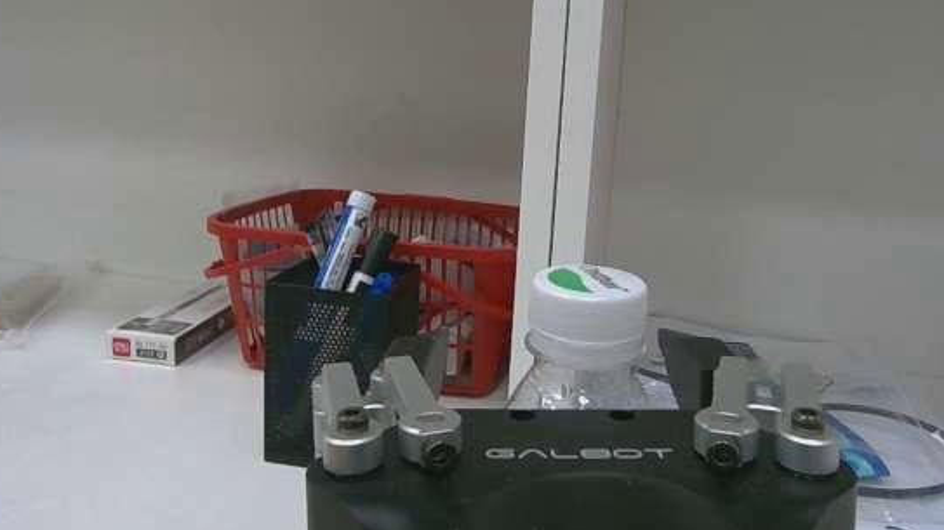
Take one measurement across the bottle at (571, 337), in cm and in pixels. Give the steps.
Actual size ≈ 3.1 cm
Edge pixels: (527, 337), (644, 337)
Apparent size = 644 − 527 = 117 px
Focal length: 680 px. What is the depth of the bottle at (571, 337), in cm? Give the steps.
Distance = focal length × actual size ÷ apparent size = 680 × 3.1 ÷ 117 = 18.0 cm
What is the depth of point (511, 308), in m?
0.47
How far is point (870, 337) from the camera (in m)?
0.59
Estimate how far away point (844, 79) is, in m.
0.56
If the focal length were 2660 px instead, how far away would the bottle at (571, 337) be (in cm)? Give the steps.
Distance = focal length × actual size ÷ apparent size = 2660 × 3.1 ÷ 117 = 70.5 cm
